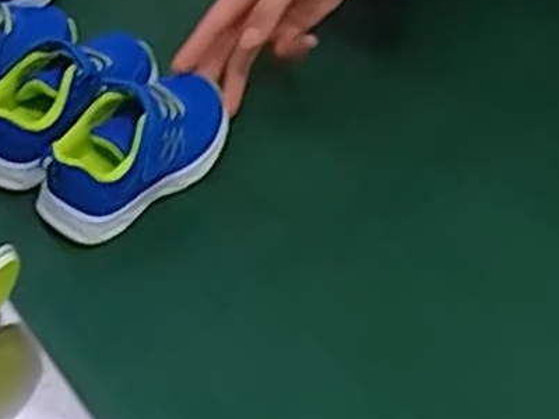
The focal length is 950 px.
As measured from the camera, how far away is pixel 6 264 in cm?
49.9

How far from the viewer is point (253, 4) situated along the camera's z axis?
27.93 inches

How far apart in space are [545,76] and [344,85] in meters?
0.184

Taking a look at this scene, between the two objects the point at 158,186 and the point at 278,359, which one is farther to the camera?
the point at 158,186

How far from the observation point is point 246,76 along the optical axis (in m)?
0.745

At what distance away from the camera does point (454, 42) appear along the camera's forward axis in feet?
2.675

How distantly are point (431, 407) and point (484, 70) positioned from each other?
1.077 feet

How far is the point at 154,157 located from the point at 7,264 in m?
0.158

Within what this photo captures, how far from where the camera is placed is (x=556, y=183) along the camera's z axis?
28.68 inches

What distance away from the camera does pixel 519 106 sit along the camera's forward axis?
0.790 m

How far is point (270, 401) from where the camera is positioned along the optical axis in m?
0.568

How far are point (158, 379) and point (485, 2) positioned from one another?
1.532 feet

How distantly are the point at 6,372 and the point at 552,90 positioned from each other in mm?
506

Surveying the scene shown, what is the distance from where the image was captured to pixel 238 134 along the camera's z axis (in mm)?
710

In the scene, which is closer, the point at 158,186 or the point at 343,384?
the point at 343,384

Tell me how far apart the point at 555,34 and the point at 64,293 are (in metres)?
0.492

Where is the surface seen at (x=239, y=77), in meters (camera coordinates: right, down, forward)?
(-0.032, -0.103, 0.744)

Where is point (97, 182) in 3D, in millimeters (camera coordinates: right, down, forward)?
(-118, -18, 604)

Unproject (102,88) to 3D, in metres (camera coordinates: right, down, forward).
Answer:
(-0.120, -0.082, 0.634)

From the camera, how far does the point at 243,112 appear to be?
724 mm
